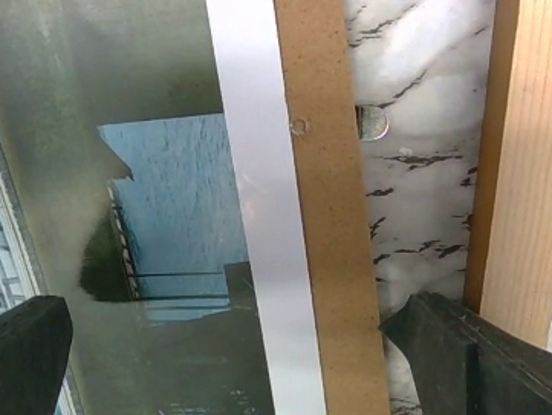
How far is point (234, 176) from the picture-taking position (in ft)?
0.47

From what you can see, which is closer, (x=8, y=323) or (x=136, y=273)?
(x=8, y=323)

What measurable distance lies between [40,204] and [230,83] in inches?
2.36

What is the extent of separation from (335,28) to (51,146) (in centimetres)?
7.4

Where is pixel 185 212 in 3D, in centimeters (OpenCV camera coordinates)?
(-2.3, 0.1, 14.9)

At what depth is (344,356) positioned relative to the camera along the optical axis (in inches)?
6.20

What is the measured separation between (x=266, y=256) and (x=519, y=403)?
0.247 feet

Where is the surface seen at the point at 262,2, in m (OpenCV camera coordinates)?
(-0.003, -0.043, 0.128)

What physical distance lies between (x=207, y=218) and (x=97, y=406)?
2.82 inches

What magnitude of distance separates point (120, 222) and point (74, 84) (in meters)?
0.04

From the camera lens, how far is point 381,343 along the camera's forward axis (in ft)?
0.51

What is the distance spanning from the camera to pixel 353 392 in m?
0.16

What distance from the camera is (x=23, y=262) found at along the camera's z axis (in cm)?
16.0

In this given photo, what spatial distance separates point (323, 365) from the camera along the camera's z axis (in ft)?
0.52

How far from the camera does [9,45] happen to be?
13.9cm

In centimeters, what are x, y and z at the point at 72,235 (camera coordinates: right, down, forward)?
(-5.3, 0.7, 15.5)

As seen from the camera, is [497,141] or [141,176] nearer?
[497,141]

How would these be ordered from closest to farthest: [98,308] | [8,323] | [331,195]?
[8,323] < [331,195] < [98,308]

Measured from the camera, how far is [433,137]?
0.14 metres

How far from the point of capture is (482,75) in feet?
0.42

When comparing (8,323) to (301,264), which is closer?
(8,323)

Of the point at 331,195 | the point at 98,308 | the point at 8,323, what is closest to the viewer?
the point at 8,323

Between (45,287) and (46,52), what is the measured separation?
63 millimetres
